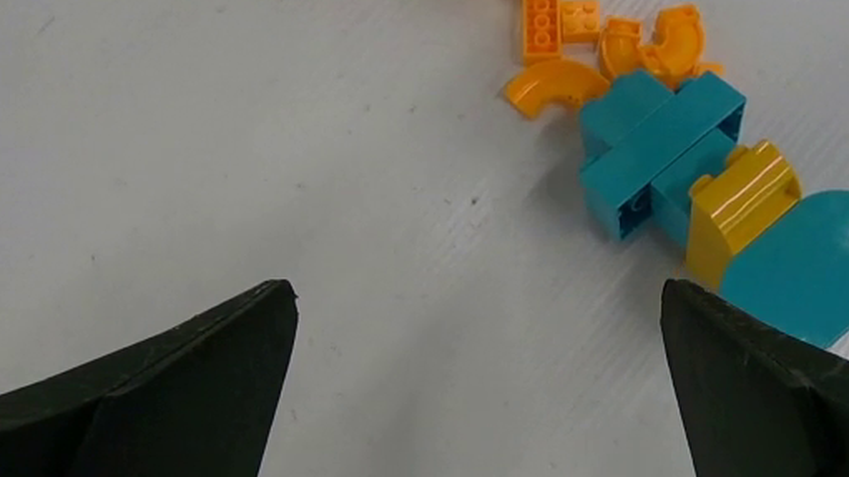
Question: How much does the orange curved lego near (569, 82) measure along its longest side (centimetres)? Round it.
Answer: 4 cm

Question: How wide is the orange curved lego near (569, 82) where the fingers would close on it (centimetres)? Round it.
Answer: 2 cm

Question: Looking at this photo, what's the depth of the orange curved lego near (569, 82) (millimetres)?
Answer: 270 mm

